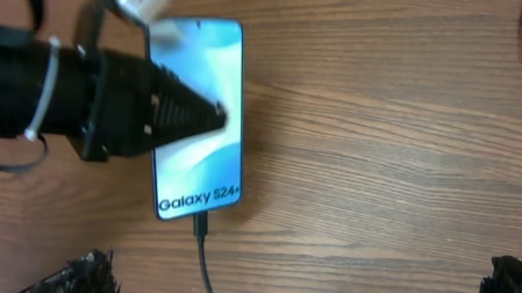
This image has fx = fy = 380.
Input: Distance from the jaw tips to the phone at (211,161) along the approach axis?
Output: roughly 21.1cm
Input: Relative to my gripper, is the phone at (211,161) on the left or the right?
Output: left
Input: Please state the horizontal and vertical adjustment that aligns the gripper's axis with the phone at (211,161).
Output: left: 8.5cm, then down: 8.3cm
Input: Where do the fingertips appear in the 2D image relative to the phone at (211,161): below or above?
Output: below
